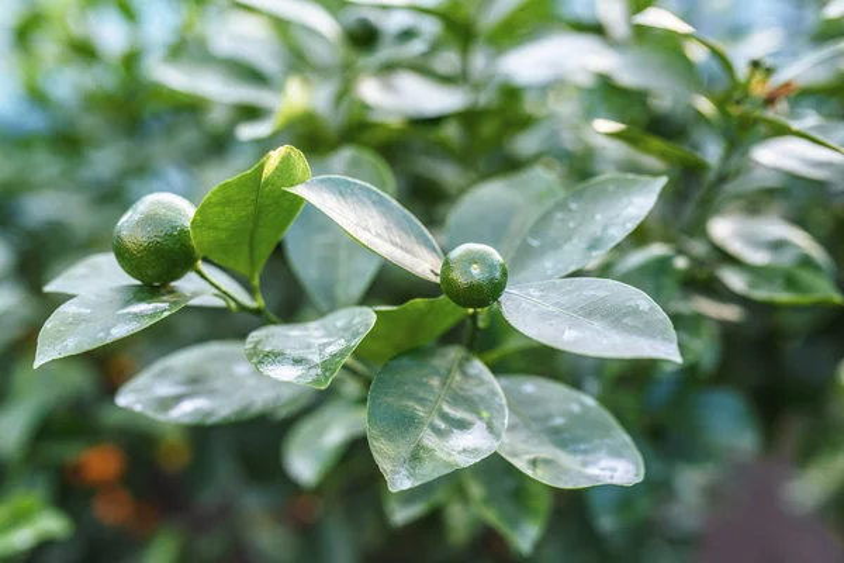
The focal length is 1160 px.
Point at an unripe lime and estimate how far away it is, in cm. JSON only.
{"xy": [156, 239], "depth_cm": 31.5}
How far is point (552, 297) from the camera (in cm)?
30.5
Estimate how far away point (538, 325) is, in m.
0.30
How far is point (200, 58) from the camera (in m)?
0.48
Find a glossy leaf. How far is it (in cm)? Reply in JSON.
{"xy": [117, 277], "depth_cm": 34.1}
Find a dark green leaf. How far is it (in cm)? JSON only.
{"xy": [206, 387], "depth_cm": 37.4}
